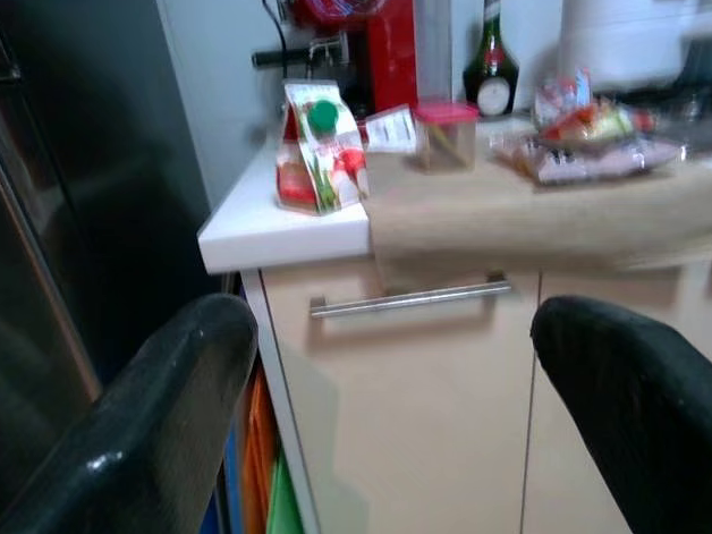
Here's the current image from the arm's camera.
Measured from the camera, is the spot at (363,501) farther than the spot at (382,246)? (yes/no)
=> Yes
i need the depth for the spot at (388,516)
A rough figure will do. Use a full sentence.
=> The distance between the lens and the spot at (388,516) is 640mm.
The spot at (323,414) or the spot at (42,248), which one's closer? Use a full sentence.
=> Of the two, the spot at (42,248) and the spot at (323,414), the one nearest the camera is the spot at (42,248).
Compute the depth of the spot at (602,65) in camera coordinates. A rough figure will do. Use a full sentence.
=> The estimated depth of the spot at (602,65) from the camera is 703mm.
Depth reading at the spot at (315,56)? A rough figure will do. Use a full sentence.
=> The z-distance from the camera to the spot at (315,56) is 732mm.
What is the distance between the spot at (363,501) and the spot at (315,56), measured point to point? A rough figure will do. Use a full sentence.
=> A straight line from the spot at (363,501) to the spot at (315,56) would be 667mm long.
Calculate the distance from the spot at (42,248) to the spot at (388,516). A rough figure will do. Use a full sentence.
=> As the crow flies, the spot at (42,248) to the spot at (388,516) is 539mm.
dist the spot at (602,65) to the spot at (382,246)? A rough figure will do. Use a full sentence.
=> In the real scene, the spot at (602,65) and the spot at (382,246) are separated by 537mm, point to point.
